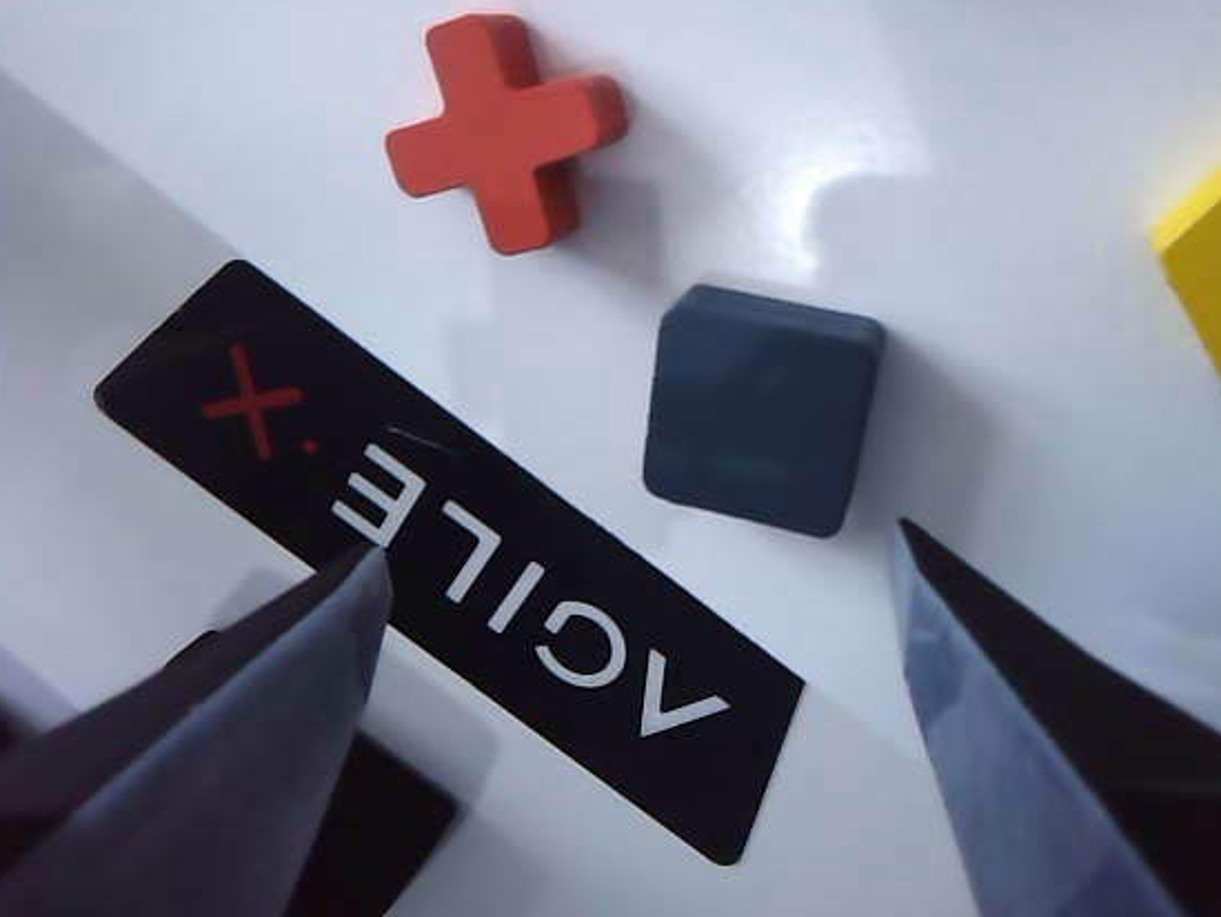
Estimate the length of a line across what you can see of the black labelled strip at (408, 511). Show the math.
True size: about 17.6 cm
Edges: (159, 326), (770, 780)
Apparent size = sqrt((770 - 159)^2 + (780 - 326)^2) = 761 px
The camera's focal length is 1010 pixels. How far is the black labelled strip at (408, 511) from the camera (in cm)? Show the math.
Distance = focal length * true size / apparent size = 1010 * 17.6 / 761 = 23.4 cm
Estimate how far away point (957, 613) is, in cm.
10.8
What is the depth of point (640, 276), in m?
0.157
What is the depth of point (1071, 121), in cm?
13.3
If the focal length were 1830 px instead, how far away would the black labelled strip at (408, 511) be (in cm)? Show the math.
Distance = focal length * true size / apparent size = 1830 * 17.6 / 761 = 42.3 cm
